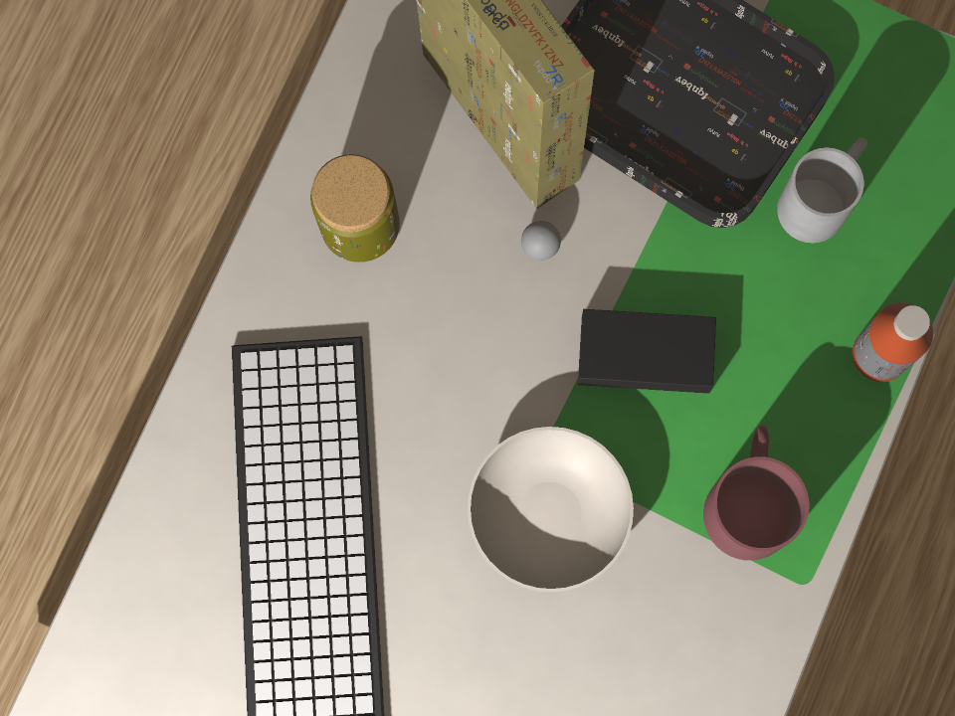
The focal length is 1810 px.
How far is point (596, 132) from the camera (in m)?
1.842
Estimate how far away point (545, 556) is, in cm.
175.4
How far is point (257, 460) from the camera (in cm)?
176.5
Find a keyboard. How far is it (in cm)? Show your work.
Location: (306, 529)
Edges: (239, 531), (373, 525)
Size in pixels = √((373 - 239)² + (531 - 525)²) = 134 px
Real size ≈ 13.0 cm
Distance = focal length · real size / size in pixels = 1810 · 13.0 / 134 = 175.6 cm
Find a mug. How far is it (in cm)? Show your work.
Location: (822, 192)
Edges: (793, 170), (857, 202)
Size in pixels = √((857 - 793)² + (202 - 170)²) = 72 px
Real size ≈ 7.1 cm
Distance = focal length · real size / size in pixels = 1810 · 7.1 / 72 = 178.5 cm
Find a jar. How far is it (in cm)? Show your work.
Location: (355, 208)
Edges: (315, 218), (394, 198)
Size in pixels = √((394 - 315)² + (218 - 198)²) = 81 px
Real size ≈ 7.7 cm
Distance = focal length · real size / size in pixels = 1810 · 7.7 / 81 = 172.1 cm
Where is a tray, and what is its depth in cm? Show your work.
Location: (697, 97)
Edges: (570, 13), (790, 154)
Size in pixels = √((790 - 570)² + (154 - 13)²) = 261 px
Real size ≈ 26.7 cm
Distance = focal length · real size / size in pixels = 1810 · 26.7 / 261 = 185.2 cm
